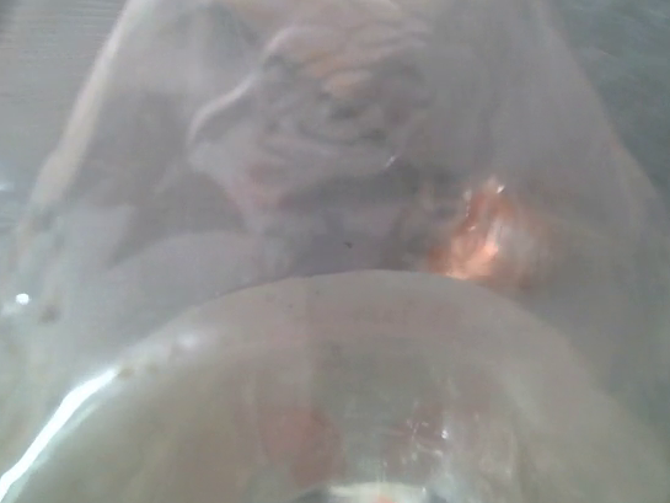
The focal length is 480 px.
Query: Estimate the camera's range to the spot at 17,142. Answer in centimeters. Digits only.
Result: 37.2
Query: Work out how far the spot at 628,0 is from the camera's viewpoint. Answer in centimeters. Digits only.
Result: 28.1
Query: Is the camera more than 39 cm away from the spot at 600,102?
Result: No
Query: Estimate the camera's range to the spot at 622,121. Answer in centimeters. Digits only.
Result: 25.9
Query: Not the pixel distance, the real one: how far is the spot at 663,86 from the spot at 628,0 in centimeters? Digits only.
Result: 7.4
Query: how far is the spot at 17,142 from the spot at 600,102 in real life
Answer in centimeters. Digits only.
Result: 41.0
